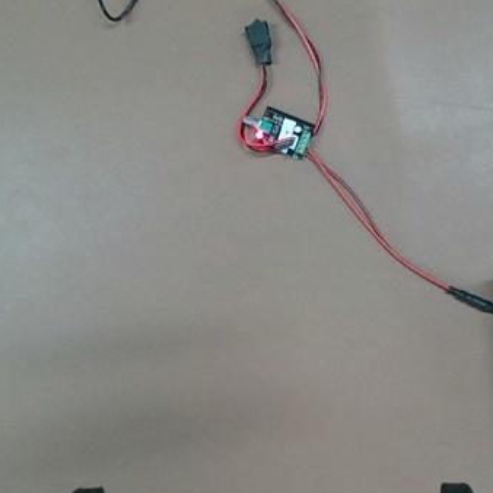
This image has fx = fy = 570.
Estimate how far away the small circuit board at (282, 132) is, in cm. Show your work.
True span ≈ 5.0 cm
Endpoints: (259, 122), (308, 143)
Span in pixels = √((308 - 259)² + (143 - 122)²) = 53 px
Depth = focal length · true span / span in pixels = 570 · 5.0 / 53 = 53.8 cm
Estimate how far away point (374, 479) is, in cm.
57.4
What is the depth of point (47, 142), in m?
0.54
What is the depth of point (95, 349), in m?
0.57
